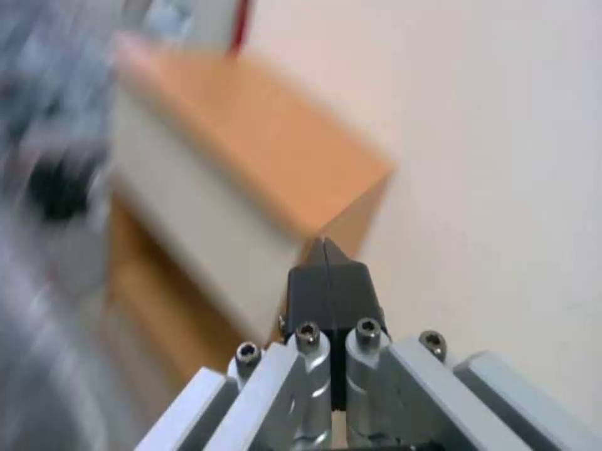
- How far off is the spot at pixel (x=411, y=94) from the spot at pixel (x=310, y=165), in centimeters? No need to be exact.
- I get 22 cm.
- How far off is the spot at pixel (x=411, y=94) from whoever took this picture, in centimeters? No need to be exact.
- The camera is 56 cm from the spot at pixel (x=411, y=94).
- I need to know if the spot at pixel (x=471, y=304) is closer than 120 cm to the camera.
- yes
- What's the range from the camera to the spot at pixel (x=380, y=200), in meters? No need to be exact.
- About 0.63 m.
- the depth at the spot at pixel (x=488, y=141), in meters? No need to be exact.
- Somewhere near 0.51 m.
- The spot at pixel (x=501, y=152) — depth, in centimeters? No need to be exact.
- It's about 51 cm away.
